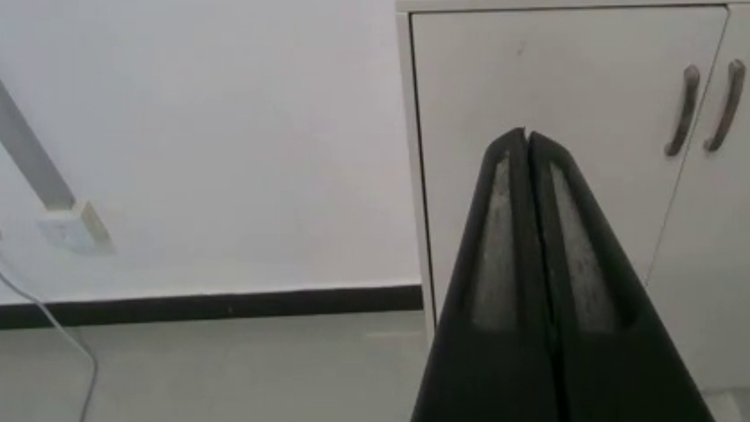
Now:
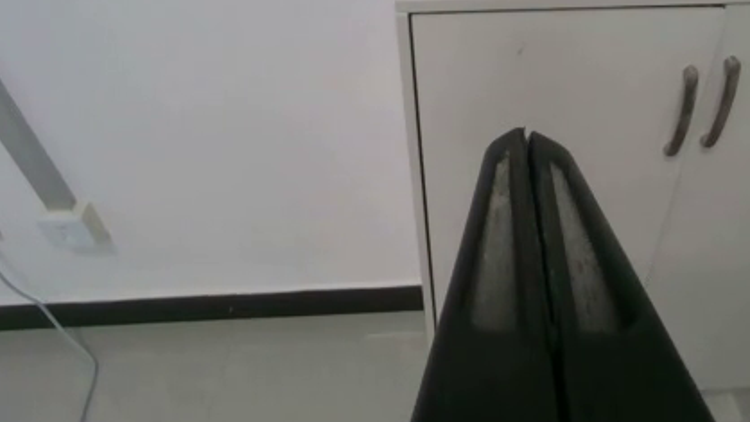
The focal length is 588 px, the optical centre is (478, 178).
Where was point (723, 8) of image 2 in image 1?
[725, 7]
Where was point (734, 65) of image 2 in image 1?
[739, 68]
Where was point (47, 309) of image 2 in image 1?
[46, 308]
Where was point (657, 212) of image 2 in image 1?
[657, 213]
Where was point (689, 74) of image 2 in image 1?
[690, 74]
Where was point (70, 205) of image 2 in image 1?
[70, 205]
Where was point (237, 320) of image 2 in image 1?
[237, 319]
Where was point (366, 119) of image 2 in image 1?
[366, 118]
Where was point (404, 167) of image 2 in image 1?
[404, 167]
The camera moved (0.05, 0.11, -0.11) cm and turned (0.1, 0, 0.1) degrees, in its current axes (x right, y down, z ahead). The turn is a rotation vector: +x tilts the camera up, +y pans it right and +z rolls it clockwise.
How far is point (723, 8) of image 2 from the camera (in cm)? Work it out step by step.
Match in image 1: (725, 7)
Lens distortion: small
With the camera's turn undone = (725, 7) rotated by (-0.1, 0, -0.1) degrees = (725, 8)
Disparity in x = 725 - 723 = 2 px, too small to triangulate
Estimated depth: about 41.7 cm
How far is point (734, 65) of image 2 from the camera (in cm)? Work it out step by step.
Match in image 1: (739, 68)
Lens distortion: small
With the camera's turn undone = (739, 68) rotated by (-0.1, 0, -0.1) degrees = (739, 69)
Disparity in x = 739 - 734 = 5 px, too small to triangulate
Estimated depth: about 44.6 cm
